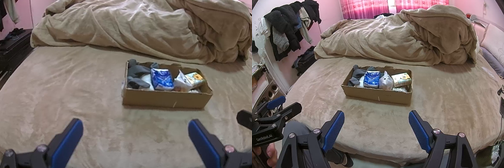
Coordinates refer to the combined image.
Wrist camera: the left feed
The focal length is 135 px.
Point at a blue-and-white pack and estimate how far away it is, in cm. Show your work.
Location: (162, 79)
Edges: (150, 79), (172, 79)
Size in pixels = 172 - 150 = 22 px
Physical size ≈ 6.4 cm
Distance from the camera = focal length · physical size / size in pixels = 135 · 6.4 / 22 = 39.3 cm
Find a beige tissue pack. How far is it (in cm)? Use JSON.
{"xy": [196, 78], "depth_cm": 39.1}
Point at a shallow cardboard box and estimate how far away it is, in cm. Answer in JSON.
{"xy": [164, 99], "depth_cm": 34.9}
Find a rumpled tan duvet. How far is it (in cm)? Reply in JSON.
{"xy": [146, 25], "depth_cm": 53.8}
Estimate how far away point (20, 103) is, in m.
0.312
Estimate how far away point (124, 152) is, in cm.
27.8
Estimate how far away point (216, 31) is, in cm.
50.3
